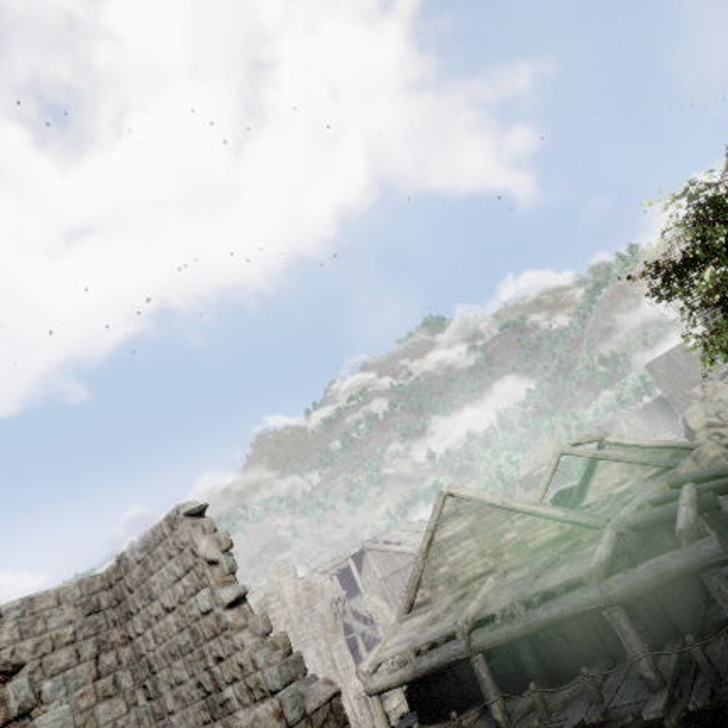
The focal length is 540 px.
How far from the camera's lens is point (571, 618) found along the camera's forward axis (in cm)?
1238

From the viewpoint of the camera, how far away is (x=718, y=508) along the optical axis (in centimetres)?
1221

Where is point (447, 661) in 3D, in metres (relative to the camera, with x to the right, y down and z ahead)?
(2.37, 8.10, 14.57)

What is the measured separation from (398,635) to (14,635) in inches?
419

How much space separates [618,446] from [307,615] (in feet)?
69.1

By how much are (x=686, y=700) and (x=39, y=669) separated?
1276 centimetres

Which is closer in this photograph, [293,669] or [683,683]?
[293,669]

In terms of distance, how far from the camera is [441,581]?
58.7 ft

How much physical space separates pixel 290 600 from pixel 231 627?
26.4 meters

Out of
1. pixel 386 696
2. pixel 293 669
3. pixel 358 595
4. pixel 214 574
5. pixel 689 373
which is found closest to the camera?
pixel 293 669

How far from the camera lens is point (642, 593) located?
11.2m

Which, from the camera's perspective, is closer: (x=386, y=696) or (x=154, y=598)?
(x=154, y=598)

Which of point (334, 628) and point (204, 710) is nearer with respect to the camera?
point (204, 710)

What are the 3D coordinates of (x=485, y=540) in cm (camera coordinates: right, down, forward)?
(389, 559, 1663)

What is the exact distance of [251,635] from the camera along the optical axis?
31.6 feet

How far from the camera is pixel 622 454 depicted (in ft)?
73.1

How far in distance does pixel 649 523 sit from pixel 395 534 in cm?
3666

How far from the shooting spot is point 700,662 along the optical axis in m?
10.3

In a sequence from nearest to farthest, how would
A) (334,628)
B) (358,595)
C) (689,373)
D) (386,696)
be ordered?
(334,628)
(386,696)
(358,595)
(689,373)

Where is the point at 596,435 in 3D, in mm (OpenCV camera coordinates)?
(12202, 3817, 26815)

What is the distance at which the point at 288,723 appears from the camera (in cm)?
784

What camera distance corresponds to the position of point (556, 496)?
84.8ft

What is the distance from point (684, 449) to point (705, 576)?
16.6 meters
